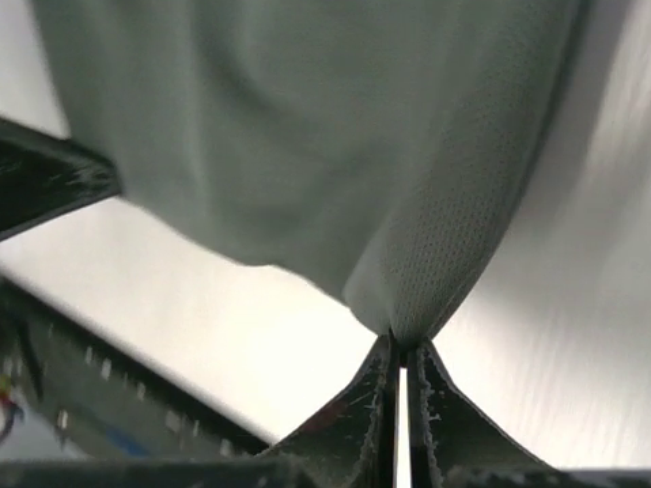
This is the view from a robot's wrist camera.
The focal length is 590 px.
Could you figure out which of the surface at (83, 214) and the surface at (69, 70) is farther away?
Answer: the surface at (83, 214)
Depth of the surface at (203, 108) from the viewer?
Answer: Looks like 8.0 inches.
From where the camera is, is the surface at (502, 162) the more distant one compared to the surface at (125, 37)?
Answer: No
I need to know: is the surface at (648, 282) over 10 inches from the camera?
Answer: No
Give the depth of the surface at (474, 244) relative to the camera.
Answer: Close to 5.7 inches.
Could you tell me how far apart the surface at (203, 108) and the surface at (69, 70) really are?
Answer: approx 3.5 inches
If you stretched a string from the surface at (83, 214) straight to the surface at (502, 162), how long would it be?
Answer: Best guess: 9.5 inches.
